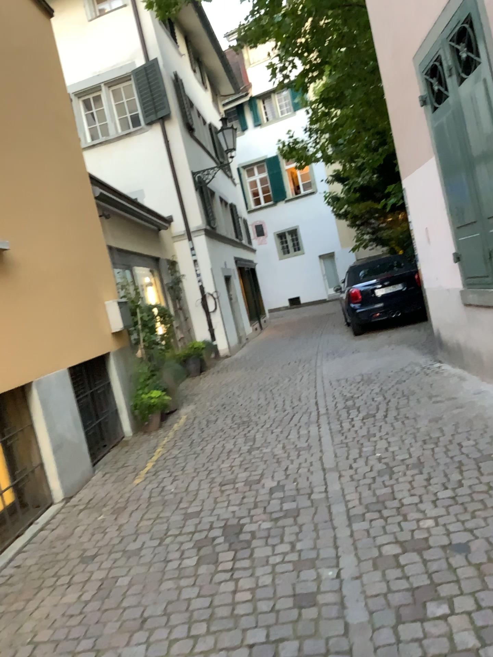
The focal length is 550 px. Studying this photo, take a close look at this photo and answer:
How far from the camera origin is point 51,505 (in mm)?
4316

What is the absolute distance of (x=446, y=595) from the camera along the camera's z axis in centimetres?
217

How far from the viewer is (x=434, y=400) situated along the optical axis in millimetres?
4852

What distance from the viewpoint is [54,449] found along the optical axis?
14.4ft

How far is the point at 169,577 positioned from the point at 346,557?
0.90m

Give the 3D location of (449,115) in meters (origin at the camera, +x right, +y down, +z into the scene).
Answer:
(1.65, -1.67, 4.45)

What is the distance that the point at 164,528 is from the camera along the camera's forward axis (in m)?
3.40

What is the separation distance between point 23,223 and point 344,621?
3.93 meters

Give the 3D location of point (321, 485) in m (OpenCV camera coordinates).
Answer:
(0.49, 1.07, 3.58)

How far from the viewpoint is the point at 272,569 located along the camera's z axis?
2650mm

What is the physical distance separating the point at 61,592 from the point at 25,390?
177 cm

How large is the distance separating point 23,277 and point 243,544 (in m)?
2.73

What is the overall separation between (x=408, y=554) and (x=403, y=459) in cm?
119

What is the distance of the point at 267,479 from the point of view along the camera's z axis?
12.8 feet

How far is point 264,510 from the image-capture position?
3.37 m

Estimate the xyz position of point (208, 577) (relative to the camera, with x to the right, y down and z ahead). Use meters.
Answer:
(-0.18, 1.26, 2.70)

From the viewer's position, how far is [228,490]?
3.86 meters
